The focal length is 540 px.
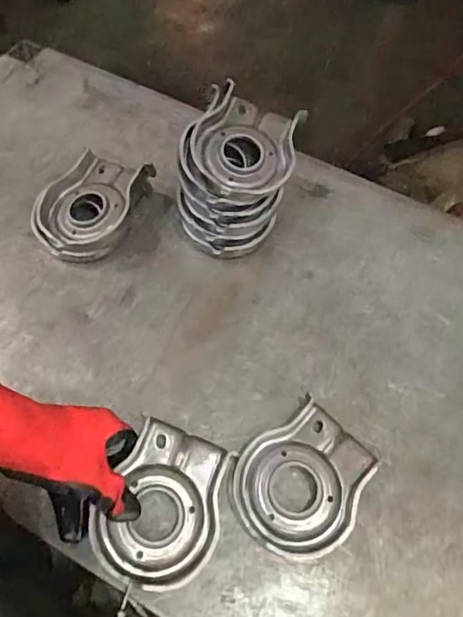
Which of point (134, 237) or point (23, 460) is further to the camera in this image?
point (134, 237)

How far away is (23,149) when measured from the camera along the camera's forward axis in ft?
2.163

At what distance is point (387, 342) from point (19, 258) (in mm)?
404

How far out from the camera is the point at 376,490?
0.497m

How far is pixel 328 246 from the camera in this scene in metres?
0.620

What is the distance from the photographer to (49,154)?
25.77 inches

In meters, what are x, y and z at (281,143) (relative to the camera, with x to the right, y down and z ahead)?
(0.054, -0.178, 0.570)

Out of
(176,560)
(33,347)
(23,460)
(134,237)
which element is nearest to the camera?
(23,460)

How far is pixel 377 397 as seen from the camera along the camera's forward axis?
0.540 meters

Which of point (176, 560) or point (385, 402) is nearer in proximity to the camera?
point (176, 560)

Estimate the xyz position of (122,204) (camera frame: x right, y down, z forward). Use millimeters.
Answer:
(-121, -116, 586)

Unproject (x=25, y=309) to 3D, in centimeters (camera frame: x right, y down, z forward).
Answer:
(-21.4, 0.0, 55.2)

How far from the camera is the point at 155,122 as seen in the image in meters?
0.684

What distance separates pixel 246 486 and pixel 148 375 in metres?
0.140

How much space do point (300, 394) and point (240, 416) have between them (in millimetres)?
63

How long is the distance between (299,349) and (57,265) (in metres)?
0.275

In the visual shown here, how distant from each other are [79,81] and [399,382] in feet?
1.806

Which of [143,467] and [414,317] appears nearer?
[143,467]

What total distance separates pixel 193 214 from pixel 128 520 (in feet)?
0.960

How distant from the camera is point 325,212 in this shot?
64.2 cm

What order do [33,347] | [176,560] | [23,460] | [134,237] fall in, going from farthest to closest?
[134,237], [33,347], [176,560], [23,460]

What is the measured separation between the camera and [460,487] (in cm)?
50.9

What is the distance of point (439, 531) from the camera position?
490 millimetres
